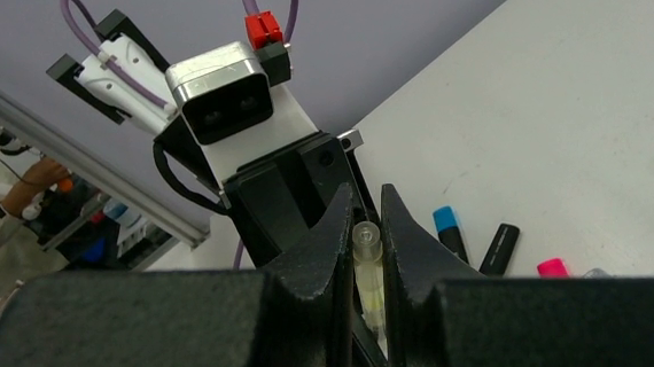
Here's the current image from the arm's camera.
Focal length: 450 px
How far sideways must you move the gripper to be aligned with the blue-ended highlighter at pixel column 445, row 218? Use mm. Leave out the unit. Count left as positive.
-89

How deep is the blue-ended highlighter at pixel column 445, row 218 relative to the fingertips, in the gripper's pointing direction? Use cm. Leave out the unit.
19.0

